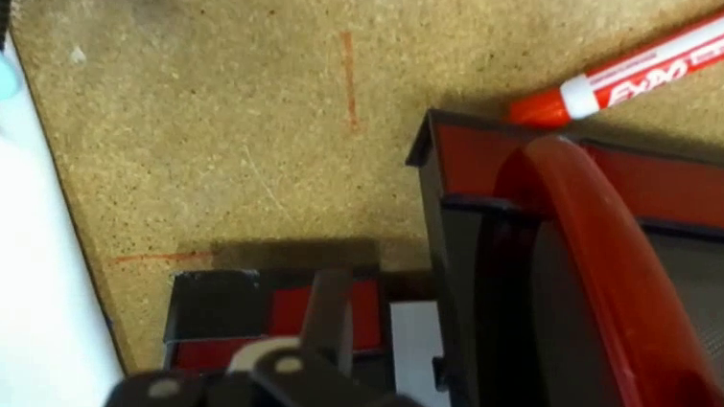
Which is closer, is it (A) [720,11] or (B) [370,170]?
(A) [720,11]

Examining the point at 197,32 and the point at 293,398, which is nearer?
the point at 293,398

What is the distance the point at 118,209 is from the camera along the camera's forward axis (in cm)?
35.0

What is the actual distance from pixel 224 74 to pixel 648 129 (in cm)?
19.3

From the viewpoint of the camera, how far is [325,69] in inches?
11.59

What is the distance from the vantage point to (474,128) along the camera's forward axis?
0.274 m

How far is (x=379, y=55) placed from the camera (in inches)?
11.39

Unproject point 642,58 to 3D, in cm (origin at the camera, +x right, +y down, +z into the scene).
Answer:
(11.3, -5.9, 27.7)

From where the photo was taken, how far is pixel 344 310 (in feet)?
0.445

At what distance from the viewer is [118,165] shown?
0.330 metres

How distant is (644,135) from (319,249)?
0.174 metres

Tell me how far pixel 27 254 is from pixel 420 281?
0.666 feet

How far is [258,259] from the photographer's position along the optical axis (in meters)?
0.379

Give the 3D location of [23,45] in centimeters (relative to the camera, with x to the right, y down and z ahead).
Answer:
(-13.1, -6.1, 28.4)

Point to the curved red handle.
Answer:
[616,275]

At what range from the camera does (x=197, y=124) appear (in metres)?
0.314

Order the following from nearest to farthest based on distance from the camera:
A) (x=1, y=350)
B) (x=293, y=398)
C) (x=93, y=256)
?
(x=293, y=398), (x=93, y=256), (x=1, y=350)

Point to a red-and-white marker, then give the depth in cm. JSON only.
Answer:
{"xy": [665, 59], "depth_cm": 27.4}

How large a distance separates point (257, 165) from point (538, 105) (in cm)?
13.1
